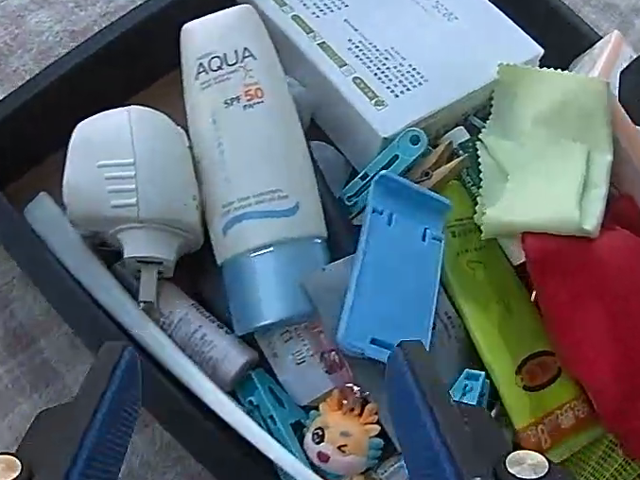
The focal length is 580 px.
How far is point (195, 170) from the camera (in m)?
0.237
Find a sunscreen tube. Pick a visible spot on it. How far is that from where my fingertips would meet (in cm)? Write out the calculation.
Where the fingertips would meet: pixel (265, 347), depth ≈ 13.1 cm
Sunscreen tube: pixel (250, 147), depth ≈ 22.9 cm
Ahead = object depth − fingertip depth = 22.9 − 13.1 = 9.8 cm
Right of the fingertips ≈ -0.6 cm
Down from the fingertips ≈ -5.4 cm
Total distance = √(ahead² + right² + down²) = √(9.8² + (-0.6)² + (-5.4)²) = 11.2 cm
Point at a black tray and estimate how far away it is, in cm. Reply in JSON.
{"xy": [47, 119], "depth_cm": 24.3}
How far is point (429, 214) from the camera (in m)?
0.238
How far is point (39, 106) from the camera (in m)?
0.236
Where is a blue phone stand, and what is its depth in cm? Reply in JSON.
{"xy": [390, 265], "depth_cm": 22.2}
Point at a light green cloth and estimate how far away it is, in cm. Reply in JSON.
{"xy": [542, 155], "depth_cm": 24.6}
